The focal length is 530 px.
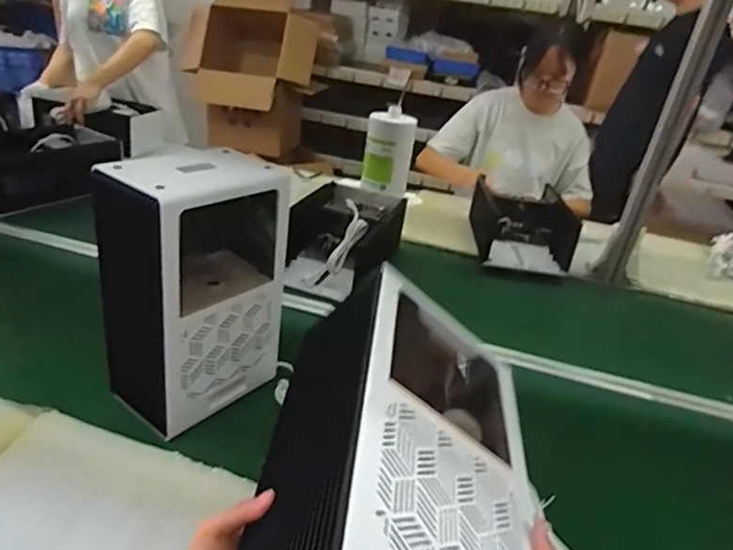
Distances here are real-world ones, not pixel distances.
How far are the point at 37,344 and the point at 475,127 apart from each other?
1508mm

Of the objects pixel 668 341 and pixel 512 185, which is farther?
pixel 512 185

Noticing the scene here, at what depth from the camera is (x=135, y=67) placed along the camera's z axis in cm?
170.7

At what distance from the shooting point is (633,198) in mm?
1236

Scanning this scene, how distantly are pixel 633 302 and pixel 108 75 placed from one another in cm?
164.3

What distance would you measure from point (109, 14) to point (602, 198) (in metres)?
1.975

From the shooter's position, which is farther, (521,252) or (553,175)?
(553,175)

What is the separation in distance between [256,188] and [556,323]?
2.999ft

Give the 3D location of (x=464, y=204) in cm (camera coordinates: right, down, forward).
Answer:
(29.6, -21.5, 163.1)

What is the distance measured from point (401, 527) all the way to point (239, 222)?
0.456 meters

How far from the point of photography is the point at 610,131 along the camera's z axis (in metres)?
2.338

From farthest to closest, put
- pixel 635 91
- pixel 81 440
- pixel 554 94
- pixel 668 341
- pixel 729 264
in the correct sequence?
pixel 635 91, pixel 554 94, pixel 729 264, pixel 668 341, pixel 81 440

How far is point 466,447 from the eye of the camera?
47.2cm

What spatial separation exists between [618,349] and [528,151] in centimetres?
75.7

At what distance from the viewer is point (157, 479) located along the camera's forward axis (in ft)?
2.118

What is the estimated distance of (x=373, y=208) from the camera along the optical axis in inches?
51.16

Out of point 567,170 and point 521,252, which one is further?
point 567,170

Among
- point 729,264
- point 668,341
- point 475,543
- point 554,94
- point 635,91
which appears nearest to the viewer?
point 475,543

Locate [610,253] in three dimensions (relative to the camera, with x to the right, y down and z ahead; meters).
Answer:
(0.587, -0.052, 1.308)

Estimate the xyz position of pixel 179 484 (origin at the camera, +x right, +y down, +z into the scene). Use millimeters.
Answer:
(-228, 255, 642)

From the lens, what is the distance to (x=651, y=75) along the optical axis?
224.1 centimetres

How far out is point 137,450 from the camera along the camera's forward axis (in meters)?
0.674

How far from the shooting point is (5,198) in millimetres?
1238
